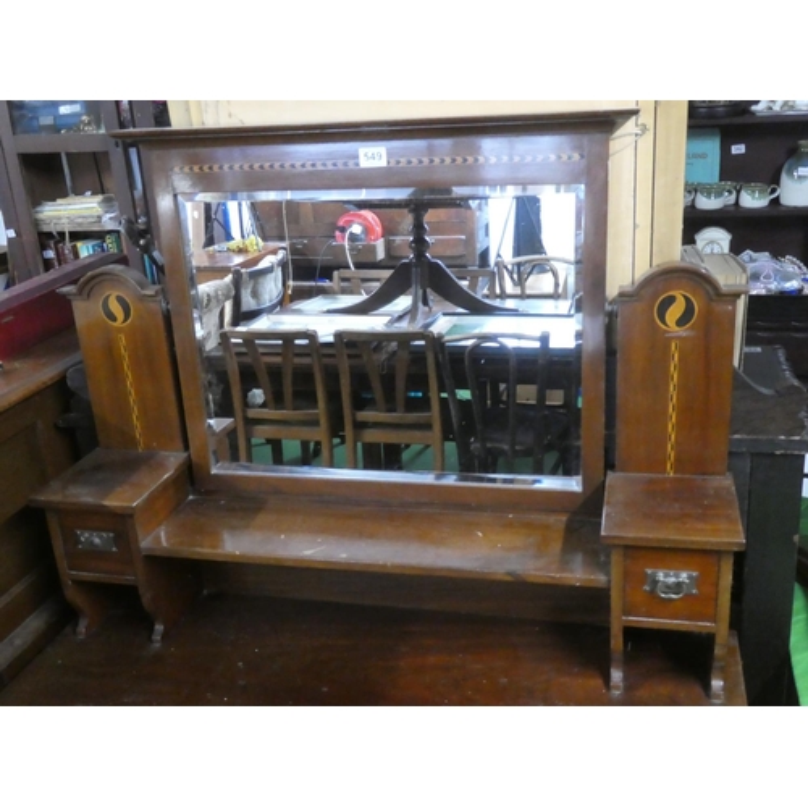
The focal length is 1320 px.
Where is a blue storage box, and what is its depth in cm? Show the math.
Position in the image: (703, 155)
Edge pixels: (702, 181), (705, 130)
Size in the image = sqrt((705 - 702)^2 + (181 - 130)^2) = 51 px
Real size ≈ 14.9 cm
Depth = focal length * real size / size in the image = 1320 * 14.9 / 51 = 385.6 cm
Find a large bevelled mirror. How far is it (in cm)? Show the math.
Position in the image: (390, 278)
Edge pixels: (167, 265), (603, 336)
Size in the image = sqrt((603 - 167)^2 + (336 - 265)^2) = 442 px
Real size ≈ 70.4 cm
Depth = focal length * real size / size in the image = 1320 * 70.4 / 442 = 210.2 cm
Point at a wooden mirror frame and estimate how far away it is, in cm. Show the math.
Position in the image: (341, 168)
Edge pixels: (152, 212), (603, 309)
Size in the image = sqrt((603 - 152)^2 + (309 - 212)^2) = 461 px
Real size ≈ 69.3 cm
Depth = focal length * real size / size in the image = 1320 * 69.3 / 461 = 198.4 cm
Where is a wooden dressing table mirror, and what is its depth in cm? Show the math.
Position in the image: (387, 508)
Edge pixels: (367, 125), (401, 605)
Size in the image = sqrt((401 - 367)^2 + (605 - 125)^2) = 481 px
Real size ≈ 74.5 cm
Depth = focal length * real size / size in the image = 1320 * 74.5 / 481 = 204.4 cm
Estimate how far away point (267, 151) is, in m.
1.977
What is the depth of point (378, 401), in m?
2.156
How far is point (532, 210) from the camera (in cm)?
196.8
